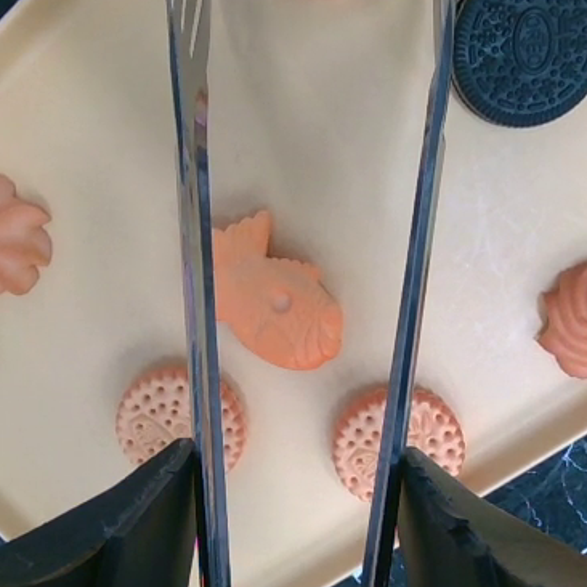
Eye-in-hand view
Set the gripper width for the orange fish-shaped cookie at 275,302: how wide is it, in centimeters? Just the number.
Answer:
3.4
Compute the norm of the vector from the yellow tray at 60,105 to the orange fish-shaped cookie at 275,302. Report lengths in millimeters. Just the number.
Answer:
95
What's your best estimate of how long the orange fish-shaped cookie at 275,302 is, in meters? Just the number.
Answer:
0.056
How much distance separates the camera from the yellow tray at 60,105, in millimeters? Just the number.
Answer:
203
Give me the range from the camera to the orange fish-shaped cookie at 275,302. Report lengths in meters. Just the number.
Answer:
0.207
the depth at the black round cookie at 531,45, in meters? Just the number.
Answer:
0.179
